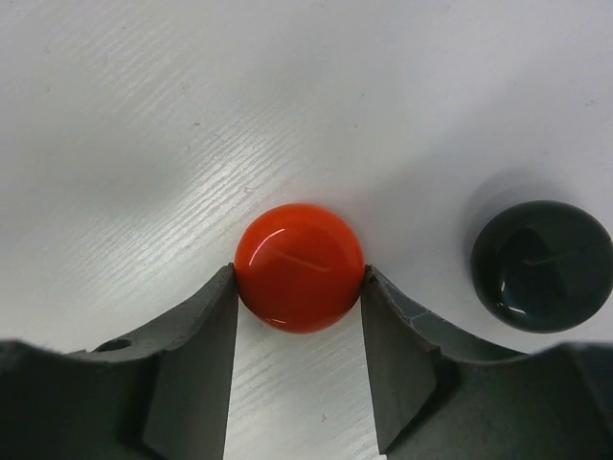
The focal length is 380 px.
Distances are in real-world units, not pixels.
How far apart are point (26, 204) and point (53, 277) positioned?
3.2cm

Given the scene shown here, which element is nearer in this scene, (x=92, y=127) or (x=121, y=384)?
(x=121, y=384)

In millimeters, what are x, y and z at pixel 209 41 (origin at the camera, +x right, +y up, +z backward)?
(-38, 74, -144)

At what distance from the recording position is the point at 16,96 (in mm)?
150

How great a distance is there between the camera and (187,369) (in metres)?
0.073

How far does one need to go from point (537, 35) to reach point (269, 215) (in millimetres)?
121

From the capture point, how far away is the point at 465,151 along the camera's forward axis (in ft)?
0.475

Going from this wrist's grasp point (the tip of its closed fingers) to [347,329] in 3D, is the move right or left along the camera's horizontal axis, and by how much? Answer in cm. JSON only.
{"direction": "right", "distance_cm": 1.9}

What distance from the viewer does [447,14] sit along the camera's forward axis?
0.139m

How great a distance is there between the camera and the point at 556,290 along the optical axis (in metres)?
0.131

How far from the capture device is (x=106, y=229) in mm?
154

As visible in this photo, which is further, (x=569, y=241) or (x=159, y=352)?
(x=569, y=241)

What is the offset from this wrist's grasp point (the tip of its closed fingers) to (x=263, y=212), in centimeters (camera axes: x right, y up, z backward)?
(-1.5, 2.4, -0.1)

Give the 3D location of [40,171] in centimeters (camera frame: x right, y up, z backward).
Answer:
(-11.0, 2.5, -15.2)

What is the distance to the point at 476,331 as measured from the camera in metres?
0.152

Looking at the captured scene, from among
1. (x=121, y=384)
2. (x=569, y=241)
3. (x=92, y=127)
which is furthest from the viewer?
(x=92, y=127)

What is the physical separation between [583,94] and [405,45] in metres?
0.070

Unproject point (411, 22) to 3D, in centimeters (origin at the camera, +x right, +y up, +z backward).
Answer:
(4.0, 7.9, -14.0)

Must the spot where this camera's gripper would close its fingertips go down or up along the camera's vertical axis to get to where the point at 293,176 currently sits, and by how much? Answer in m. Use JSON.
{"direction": "up", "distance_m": 0.038}

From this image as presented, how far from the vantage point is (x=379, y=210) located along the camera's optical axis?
0.149m

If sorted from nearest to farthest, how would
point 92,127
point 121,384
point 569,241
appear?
point 121,384, point 569,241, point 92,127

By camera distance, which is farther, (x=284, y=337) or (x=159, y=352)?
(x=284, y=337)

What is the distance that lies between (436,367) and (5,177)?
0.586 feet

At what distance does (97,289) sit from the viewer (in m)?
0.157

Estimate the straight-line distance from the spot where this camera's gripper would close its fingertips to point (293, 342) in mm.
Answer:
31

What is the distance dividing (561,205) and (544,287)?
0.030 m

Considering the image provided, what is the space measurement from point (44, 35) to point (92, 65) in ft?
0.072
